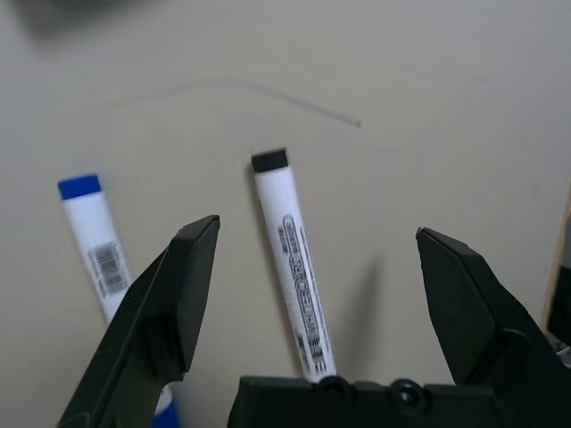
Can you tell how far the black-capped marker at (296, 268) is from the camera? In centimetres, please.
15.0 cm
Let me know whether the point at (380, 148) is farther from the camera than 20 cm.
No
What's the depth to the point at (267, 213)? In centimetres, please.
14.0 cm
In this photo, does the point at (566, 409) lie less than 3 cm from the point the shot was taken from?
No
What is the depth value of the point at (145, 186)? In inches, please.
5.8 in
